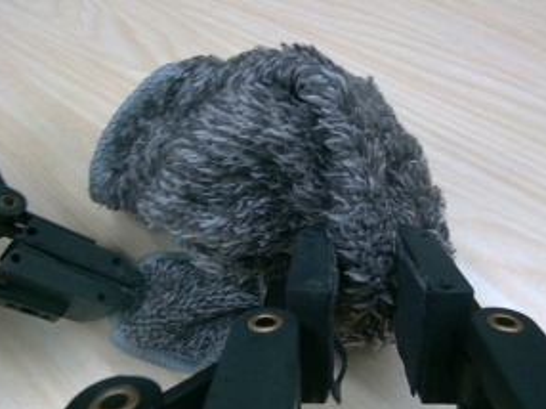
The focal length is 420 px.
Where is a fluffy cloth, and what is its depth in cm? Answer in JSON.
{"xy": [256, 148], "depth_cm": 10.1}
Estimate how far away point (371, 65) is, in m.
0.251
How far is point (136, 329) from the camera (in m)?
0.136
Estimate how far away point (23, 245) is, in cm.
12.7
